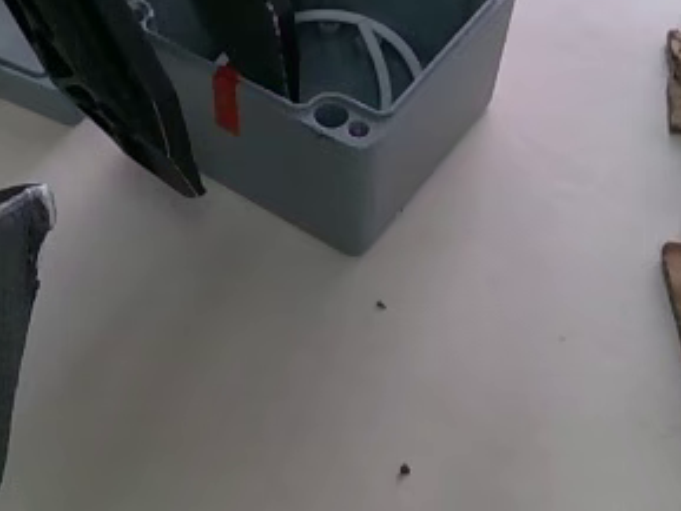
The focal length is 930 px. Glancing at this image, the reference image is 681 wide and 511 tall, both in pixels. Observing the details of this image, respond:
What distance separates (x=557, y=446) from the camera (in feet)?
0.66

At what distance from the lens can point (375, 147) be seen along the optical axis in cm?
19.6

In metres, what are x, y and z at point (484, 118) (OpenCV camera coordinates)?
(0.040, -0.038, 0.258)

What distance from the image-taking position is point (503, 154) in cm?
25.2

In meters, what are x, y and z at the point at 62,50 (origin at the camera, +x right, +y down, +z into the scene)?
(-0.062, -0.045, 0.196)

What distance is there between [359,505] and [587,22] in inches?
6.61

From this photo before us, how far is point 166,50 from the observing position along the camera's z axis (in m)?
0.21

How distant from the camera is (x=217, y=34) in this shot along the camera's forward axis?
213 millimetres

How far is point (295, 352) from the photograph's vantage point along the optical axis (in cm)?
21.0

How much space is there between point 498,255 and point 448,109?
0.04m

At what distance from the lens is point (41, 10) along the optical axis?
18.9 cm

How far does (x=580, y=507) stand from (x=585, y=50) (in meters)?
0.14

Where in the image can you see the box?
(345, 85)

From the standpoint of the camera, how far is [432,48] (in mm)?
250

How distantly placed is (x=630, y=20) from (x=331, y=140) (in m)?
0.13
